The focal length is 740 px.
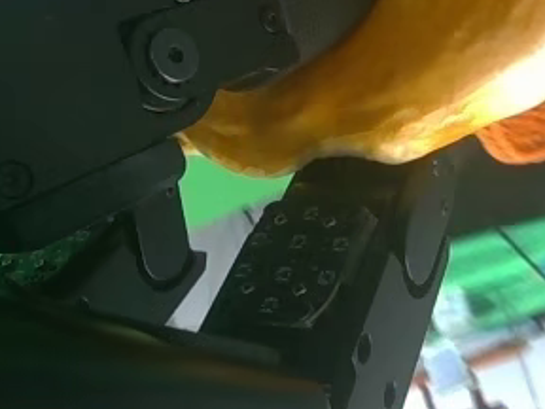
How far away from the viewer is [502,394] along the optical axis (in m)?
2.059

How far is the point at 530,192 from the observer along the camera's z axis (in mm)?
851

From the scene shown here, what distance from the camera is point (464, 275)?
0.892 m

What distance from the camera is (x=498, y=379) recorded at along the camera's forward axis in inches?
81.41

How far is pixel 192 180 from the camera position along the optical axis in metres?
0.545
